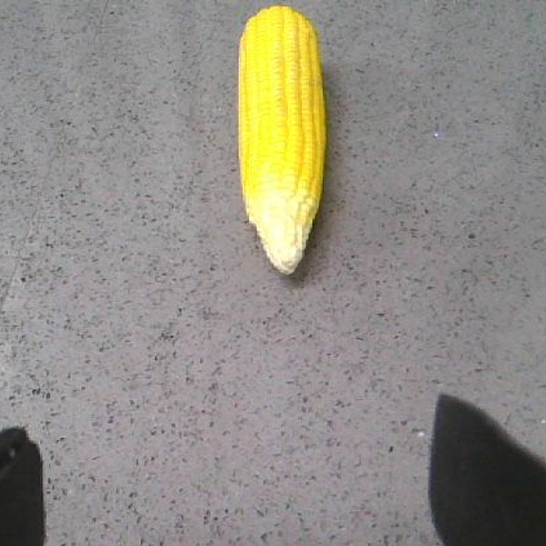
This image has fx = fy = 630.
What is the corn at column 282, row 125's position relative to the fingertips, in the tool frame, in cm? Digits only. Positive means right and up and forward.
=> 2, 4, 24
